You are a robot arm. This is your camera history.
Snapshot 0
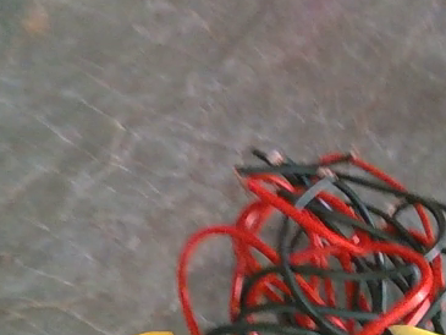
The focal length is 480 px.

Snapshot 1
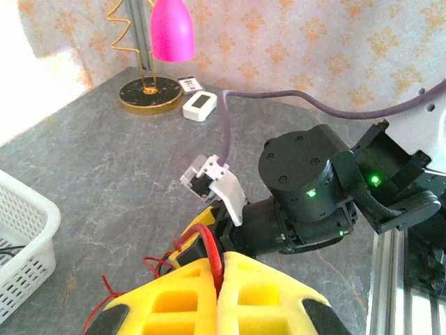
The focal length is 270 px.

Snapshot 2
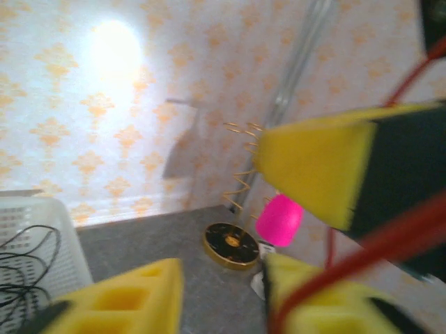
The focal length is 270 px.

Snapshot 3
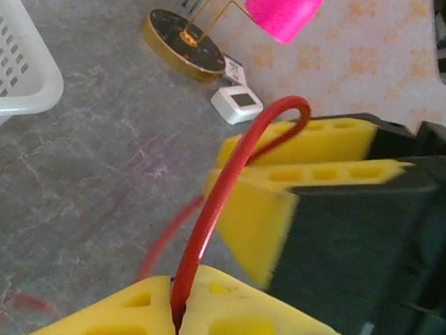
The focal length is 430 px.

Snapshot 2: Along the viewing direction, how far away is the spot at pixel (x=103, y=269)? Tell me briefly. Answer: 20.8 in, roughly.
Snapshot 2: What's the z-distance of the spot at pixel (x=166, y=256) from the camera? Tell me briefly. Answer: Maybe 24.2 in.
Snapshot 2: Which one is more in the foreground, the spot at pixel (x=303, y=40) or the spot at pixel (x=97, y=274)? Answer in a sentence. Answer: The spot at pixel (x=97, y=274) sits closer.
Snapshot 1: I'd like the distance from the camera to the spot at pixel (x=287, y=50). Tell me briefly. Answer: Roughly 25.6 in.
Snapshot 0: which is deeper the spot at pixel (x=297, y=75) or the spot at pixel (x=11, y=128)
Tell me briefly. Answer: Probably the spot at pixel (x=297, y=75).
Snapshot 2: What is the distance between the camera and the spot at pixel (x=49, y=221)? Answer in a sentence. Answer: The camera is 19.1 in from the spot at pixel (x=49, y=221).
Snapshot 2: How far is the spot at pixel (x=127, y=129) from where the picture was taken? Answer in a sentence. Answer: The depth is 22.3 in.
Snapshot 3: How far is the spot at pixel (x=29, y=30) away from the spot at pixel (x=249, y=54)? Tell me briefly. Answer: Close to 23.3 in.
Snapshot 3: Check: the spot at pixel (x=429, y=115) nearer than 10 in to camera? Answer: No.
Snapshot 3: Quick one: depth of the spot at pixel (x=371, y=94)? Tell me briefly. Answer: Around 29.2 in.
